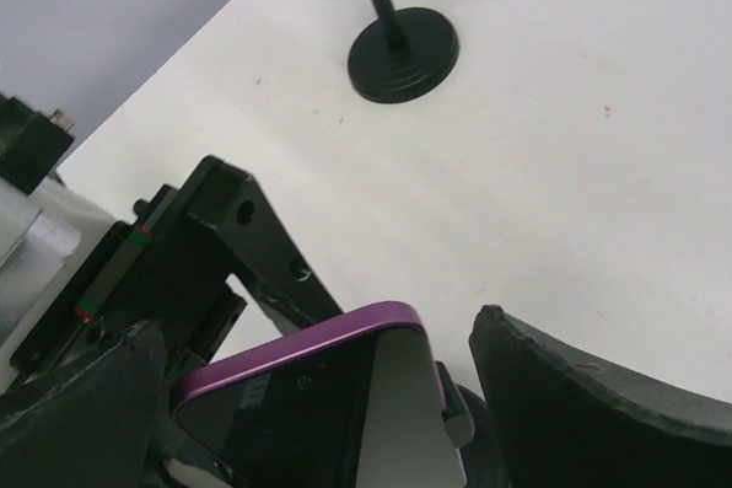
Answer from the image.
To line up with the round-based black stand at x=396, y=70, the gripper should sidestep right.
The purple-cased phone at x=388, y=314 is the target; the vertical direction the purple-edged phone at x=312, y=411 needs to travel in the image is up.
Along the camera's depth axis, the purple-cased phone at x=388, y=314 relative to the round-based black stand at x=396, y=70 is closer.
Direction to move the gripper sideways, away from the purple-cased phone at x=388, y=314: left.
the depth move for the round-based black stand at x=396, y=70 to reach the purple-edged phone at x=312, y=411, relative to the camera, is closer
